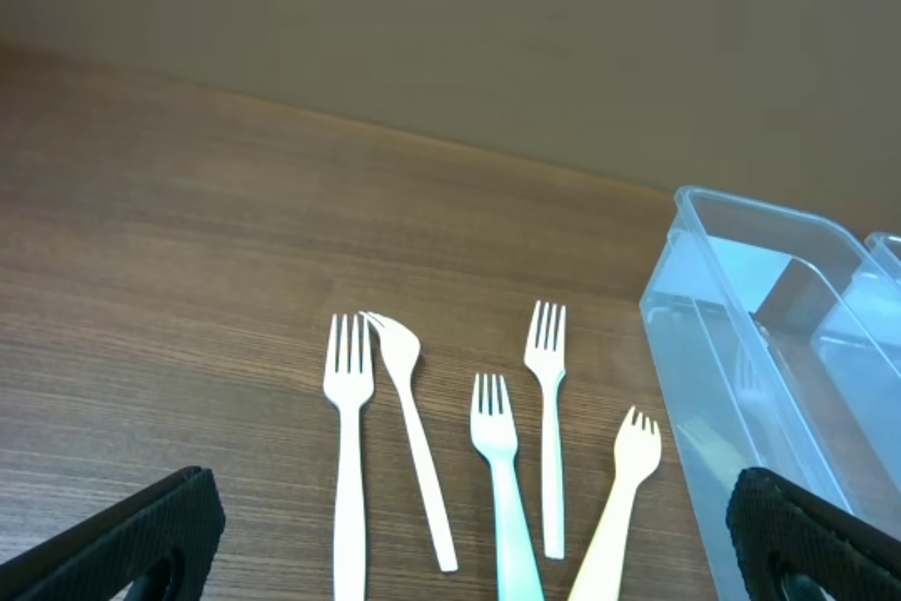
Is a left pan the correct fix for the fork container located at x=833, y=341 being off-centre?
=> no
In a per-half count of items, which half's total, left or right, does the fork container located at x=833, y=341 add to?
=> right
